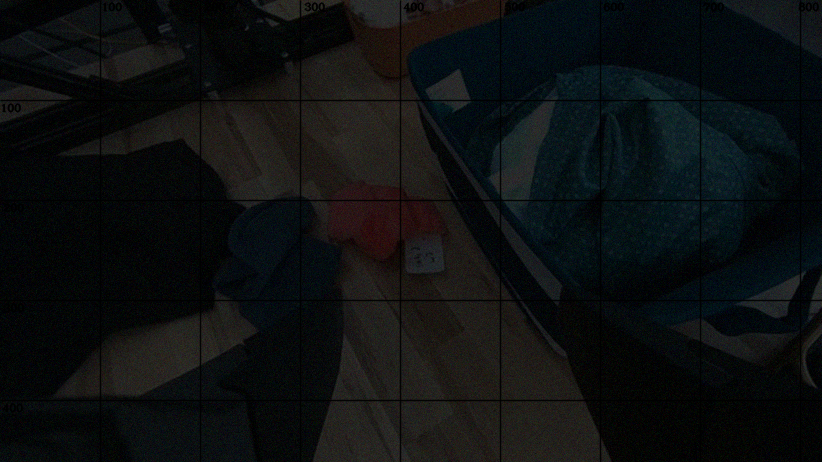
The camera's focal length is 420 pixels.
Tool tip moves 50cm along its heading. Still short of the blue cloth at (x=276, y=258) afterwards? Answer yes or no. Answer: No.
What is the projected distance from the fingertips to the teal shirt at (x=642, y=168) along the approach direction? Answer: Approximately 19cm.
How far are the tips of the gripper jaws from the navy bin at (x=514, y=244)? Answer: Something like 17cm.
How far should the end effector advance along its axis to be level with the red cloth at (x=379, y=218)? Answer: 26cm more.
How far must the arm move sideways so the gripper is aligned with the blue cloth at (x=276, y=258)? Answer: 13cm to the left, roughly.
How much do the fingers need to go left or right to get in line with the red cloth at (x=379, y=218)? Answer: 4cm to the left to line up with the red cloth at (x=379, y=218).
